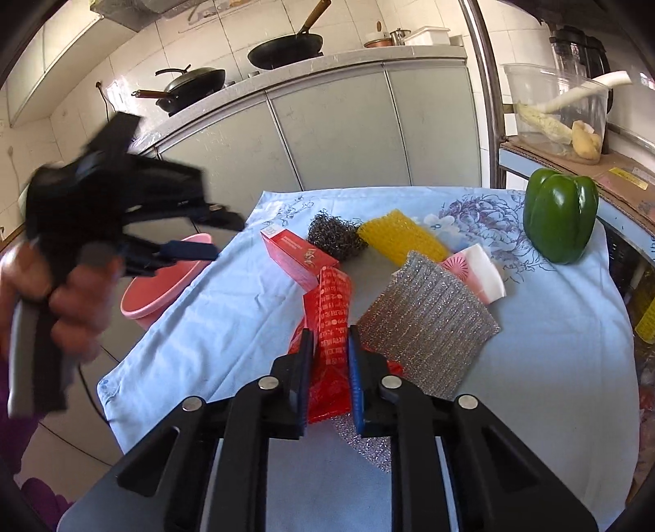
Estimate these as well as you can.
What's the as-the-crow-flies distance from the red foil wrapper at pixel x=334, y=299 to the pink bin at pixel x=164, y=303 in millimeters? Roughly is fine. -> They're about 298 mm apart.
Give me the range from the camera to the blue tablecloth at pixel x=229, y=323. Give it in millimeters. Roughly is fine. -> Around 247 mm.
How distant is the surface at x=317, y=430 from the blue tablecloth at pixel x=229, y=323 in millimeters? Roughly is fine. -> About 151 mm apart.
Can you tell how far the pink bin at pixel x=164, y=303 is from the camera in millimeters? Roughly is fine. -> It's roughly 305 mm from the lens.
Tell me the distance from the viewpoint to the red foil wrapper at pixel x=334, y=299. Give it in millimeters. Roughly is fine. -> The red foil wrapper at pixel x=334, y=299 sits about 130 mm away.
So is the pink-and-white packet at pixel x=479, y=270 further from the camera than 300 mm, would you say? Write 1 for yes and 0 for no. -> 0
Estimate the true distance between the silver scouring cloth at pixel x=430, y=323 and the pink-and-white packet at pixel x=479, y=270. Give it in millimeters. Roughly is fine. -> 64 mm or so.
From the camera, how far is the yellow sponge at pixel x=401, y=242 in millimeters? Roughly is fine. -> Roughly 231 mm.
